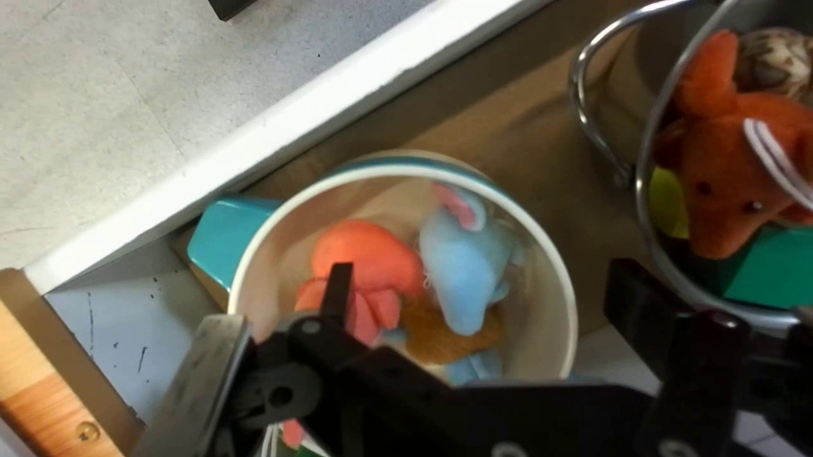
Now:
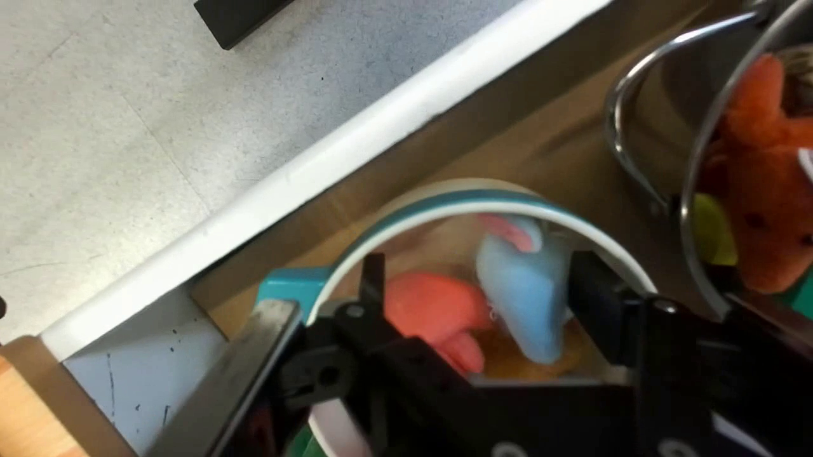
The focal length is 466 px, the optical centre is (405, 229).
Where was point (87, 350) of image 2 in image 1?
[68, 285]
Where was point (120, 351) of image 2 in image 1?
[101, 292]
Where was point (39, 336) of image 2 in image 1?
[22, 270]
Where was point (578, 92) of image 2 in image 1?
[555, 66]
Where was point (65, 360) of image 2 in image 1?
[46, 294]
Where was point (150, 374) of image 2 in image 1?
[130, 316]
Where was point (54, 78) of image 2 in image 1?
[49, 41]
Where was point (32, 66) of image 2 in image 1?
[26, 27]
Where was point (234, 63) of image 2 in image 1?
[231, 35]
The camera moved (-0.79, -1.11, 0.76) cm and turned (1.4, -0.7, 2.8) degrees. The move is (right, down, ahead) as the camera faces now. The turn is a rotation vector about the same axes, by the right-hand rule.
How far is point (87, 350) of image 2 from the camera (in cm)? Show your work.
In image 1: (68, 285)
Lens distortion: small
With the camera's turn undone = (68, 285) rotated by (-1.4, 0.7, -2.8) degrees = (79, 312)
Disparity in y = 312 - 350 = -38 px
Pixels from centre = 312 - 229 = 83 px
Depth = (focal length · move down - pixels from centre · move ahead) / disparity = (466 · (-1.11) - 83 · 0.76) / (-38) = (-517.26 - 63.08) / (-38) = -580.34 / (-38) = 15.3 cm
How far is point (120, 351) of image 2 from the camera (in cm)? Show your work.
In image 1: (101, 292)
Lens distortion: small
With the camera's turn undone = (101, 292) rotated by (-1.4, 0.7, -2.8) degrees = (112, 318)
Disparity in y = 318 - 351 = -33 px
Pixels from centre = 318 - 229 = 89 px
Depth = (focal length · move down - pixels from centre · move ahead) / disparity = (466 · (-1.11) - 89 · 0.76) / (-33) = (-517.26 - 67.64) / (-33) = -584.9 / (-33) = 17.7 cm
